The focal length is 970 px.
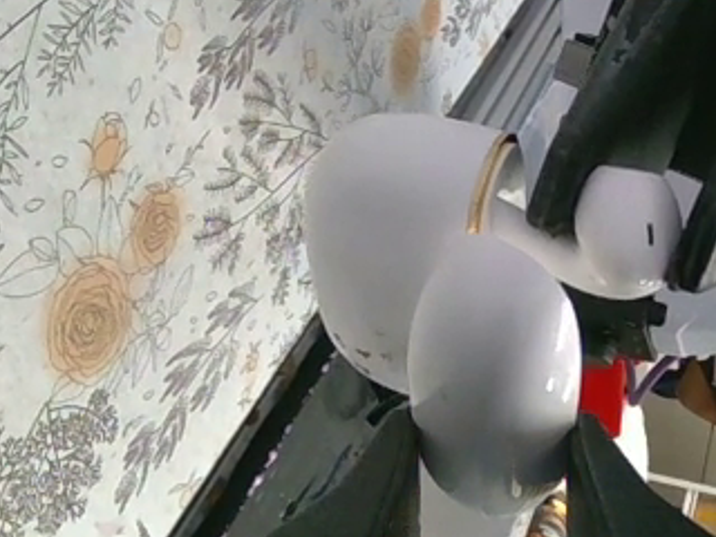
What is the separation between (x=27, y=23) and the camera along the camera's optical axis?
0.280 metres

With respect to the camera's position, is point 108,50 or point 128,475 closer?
point 108,50

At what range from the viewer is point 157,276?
0.353 m

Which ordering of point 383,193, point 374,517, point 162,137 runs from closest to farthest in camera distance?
point 374,517 < point 383,193 < point 162,137

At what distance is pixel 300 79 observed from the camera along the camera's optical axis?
42.2 centimetres

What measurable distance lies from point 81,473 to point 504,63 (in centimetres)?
45.5

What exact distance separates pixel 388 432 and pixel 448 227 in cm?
3.0

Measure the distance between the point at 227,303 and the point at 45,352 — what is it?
0.334ft

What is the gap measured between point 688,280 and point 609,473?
1.16 inches

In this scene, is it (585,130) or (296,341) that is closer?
(585,130)

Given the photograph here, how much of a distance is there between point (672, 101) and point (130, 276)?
0.233 m

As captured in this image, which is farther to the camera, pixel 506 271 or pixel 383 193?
pixel 383 193

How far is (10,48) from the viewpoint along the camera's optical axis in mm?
277

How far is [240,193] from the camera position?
39.5 centimetres

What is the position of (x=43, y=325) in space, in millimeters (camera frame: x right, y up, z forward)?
(-92, -17, 306)

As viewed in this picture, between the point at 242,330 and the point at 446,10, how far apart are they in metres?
0.254

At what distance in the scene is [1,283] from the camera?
28.7cm

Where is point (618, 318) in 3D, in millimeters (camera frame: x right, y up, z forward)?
(142, -27, 507)

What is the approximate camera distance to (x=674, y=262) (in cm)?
12.5

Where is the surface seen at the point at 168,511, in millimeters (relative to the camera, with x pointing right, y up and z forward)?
(-71, -94, 386)

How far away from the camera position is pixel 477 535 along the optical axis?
850 millimetres

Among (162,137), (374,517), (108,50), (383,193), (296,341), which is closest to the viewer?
(374,517)

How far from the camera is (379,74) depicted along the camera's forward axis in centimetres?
49.4
